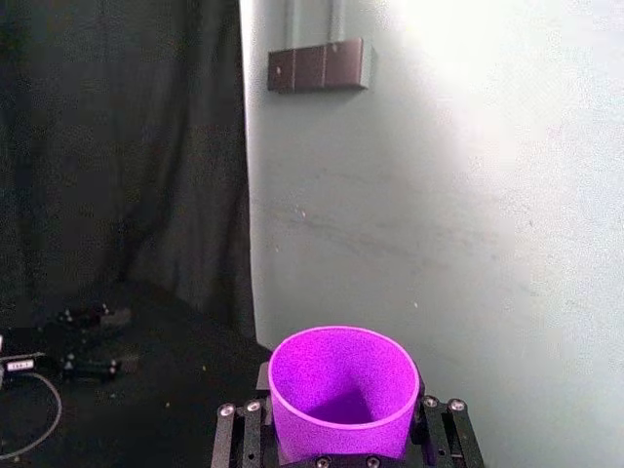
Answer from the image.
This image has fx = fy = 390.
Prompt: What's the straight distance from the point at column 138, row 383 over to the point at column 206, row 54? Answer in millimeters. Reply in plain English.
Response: Going straight from the point at column 138, row 383 to the point at column 206, row 54 covers 759 mm.

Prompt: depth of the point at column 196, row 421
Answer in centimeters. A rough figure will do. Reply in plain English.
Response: The camera sees the point at column 196, row 421 at a depth of 49 cm.

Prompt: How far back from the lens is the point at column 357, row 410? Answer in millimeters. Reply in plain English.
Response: The distance between the lens and the point at column 357, row 410 is 162 mm.

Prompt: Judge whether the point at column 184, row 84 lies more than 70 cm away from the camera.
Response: yep

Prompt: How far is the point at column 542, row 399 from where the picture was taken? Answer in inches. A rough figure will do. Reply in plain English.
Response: From the viewpoint of this photo, the point at column 542, row 399 is 26 in away.

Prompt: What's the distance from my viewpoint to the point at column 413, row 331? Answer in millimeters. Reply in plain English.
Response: Relative to the camera, the point at column 413, row 331 sits at a depth of 815 mm.

